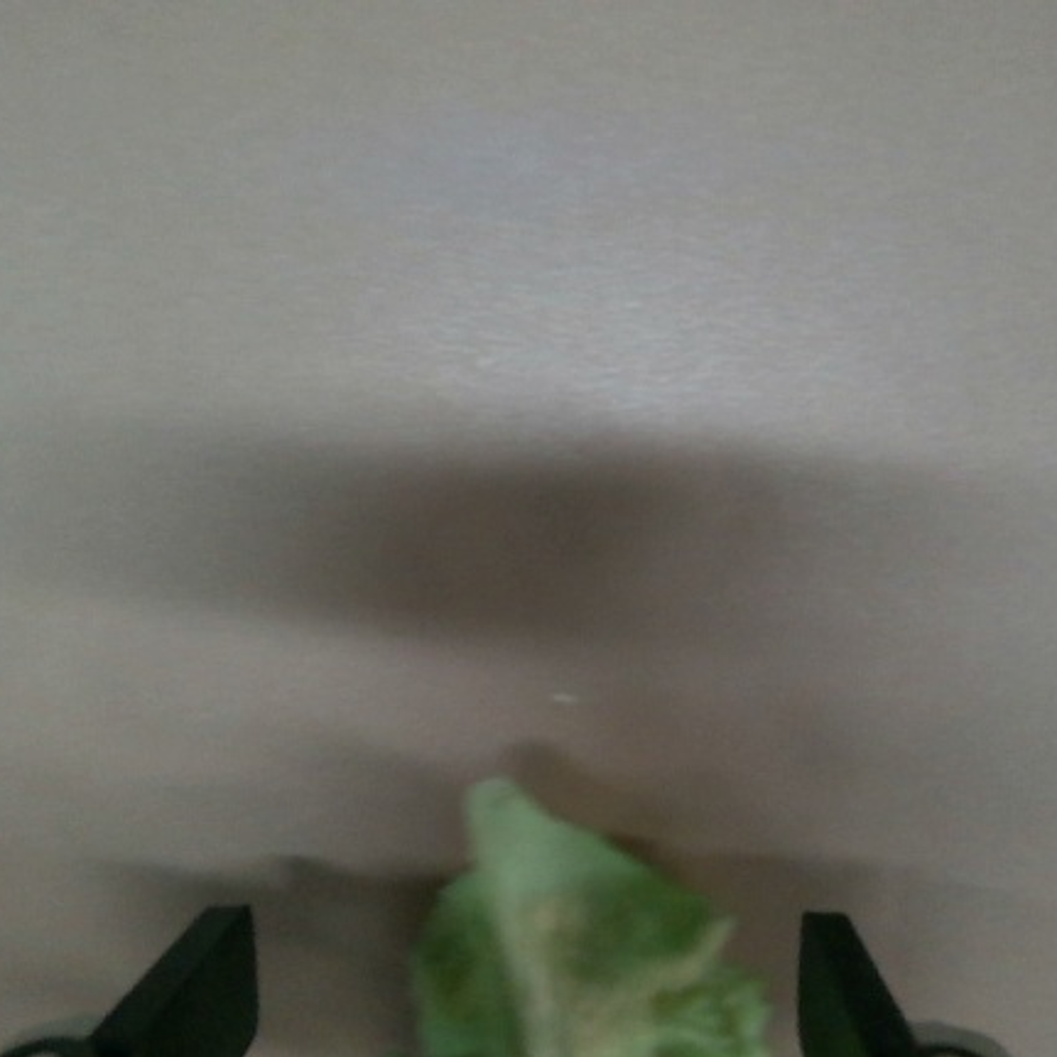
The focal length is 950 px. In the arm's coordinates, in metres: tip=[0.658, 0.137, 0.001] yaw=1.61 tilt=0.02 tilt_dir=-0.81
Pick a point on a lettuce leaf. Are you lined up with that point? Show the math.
Lettuce leaf: pixel (557, 1033)
Spot straight below the gripper: (537, 938)
Offset right in the picture ≈ 0.004 m
Offset up in the picture ≈ -0.011 m
Picture right, in the arm's axes = (cos(yaw), sin(yaw)) = (cos(1.61), sin(1.61)) = (-0.039, 0.999)
Picture up, in the arm's axes = (-sin(yaw), cos(yaw)) = (-0.999, -0.039)
Move = offset right × picture right + offset up × picture up = 0.004 × (-0.039, 0.999) + (-0.011) × (-0.999, -0.039) = (0.011, 0.004) m
Target = tip + move = (0.658, 0.137) + (0.011, 0.004) = (0.669, 0.141) m
Distance to move = √(0.011² + 0.004²) = 0.012 m
Lined up (within 0.02 m)? 0.012 < 0.02, so yes
